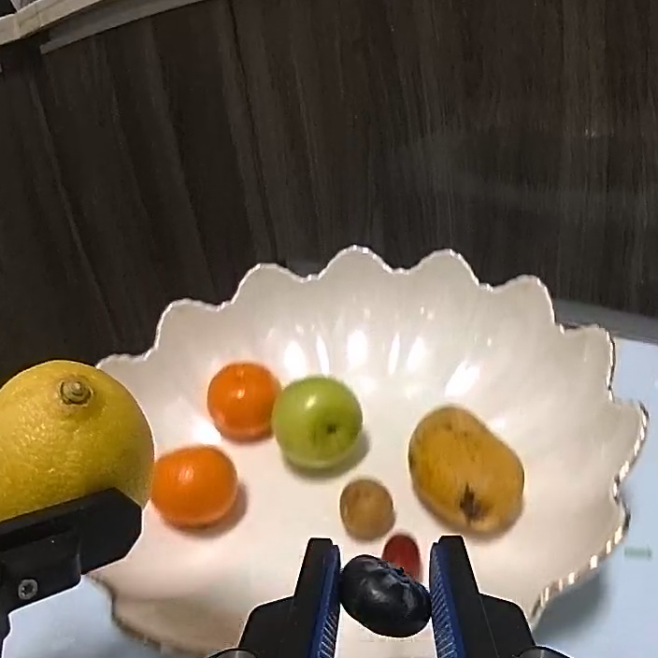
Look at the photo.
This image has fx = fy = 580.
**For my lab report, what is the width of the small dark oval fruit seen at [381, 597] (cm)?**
1.4

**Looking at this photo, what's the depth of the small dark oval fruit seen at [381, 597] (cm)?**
11.3

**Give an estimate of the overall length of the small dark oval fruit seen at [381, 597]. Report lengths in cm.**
2.1

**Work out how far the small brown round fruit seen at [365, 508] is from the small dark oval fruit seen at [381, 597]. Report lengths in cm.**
15.4

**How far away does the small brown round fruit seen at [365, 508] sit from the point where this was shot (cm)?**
26.6

